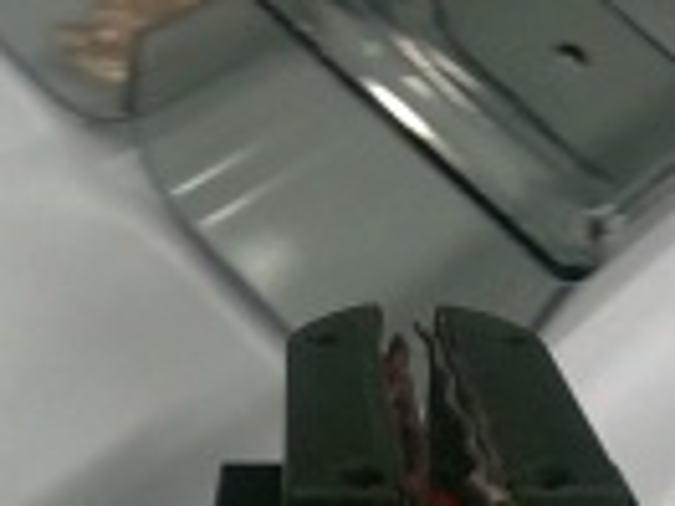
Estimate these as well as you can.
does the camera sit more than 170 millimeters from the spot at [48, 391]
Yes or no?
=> no
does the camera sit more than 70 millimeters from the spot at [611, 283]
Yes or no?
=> yes
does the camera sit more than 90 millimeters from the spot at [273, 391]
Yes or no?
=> yes
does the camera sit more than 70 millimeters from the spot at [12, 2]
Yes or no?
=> yes
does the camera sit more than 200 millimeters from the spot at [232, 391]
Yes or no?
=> no
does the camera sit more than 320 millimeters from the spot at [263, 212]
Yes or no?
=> no
